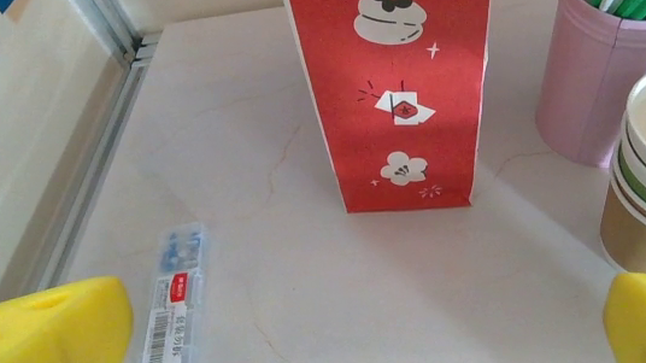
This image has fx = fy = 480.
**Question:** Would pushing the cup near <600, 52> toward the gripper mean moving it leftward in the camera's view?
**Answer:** yes

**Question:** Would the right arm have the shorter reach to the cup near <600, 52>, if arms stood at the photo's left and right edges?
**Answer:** yes

